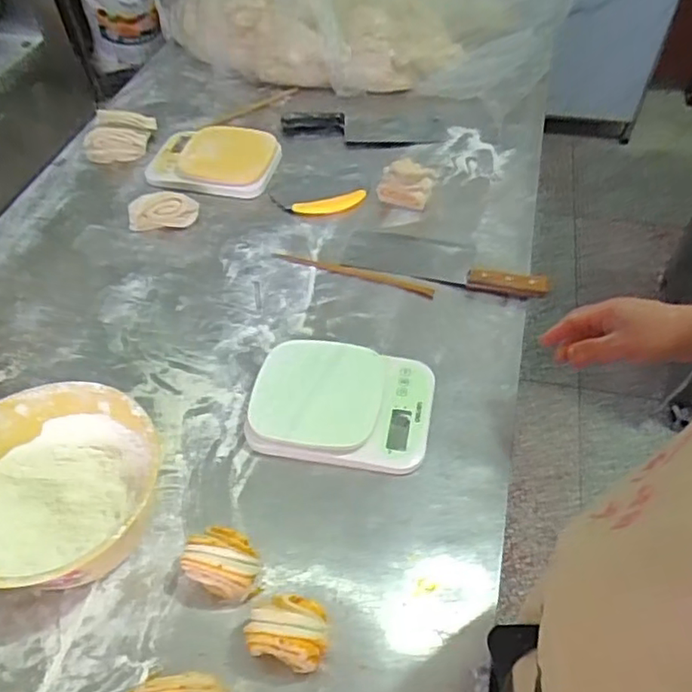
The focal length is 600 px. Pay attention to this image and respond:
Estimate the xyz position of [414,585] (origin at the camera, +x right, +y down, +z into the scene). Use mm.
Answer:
(64, 224, 539)

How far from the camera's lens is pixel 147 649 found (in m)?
0.50

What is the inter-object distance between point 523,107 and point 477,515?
83.1 centimetres

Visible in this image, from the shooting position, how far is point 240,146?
3.259ft

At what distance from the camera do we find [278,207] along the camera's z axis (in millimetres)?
927

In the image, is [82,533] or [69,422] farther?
[69,422]

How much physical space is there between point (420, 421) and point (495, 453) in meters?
0.09

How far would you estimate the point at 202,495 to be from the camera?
60.3cm

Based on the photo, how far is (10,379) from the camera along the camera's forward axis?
28.21 inches

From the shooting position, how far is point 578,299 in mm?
1881

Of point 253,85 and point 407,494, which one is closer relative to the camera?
point 407,494

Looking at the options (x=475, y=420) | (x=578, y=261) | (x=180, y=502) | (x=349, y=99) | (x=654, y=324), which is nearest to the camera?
(x=654, y=324)

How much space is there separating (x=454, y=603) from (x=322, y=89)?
0.98m

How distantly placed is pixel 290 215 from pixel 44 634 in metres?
0.63

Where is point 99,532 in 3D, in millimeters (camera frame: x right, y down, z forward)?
(-232, 176, 546)

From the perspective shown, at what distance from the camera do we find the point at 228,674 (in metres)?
0.49

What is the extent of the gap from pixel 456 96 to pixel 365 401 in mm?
695

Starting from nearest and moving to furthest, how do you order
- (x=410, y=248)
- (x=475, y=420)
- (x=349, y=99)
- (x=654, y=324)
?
(x=654, y=324)
(x=475, y=420)
(x=410, y=248)
(x=349, y=99)

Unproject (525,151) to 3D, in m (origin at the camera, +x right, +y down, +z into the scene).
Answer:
(0.295, -0.316, 1.028)

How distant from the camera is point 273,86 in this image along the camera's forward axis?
1.16 meters

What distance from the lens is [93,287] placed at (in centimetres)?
81.7

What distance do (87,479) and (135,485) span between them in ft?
0.23
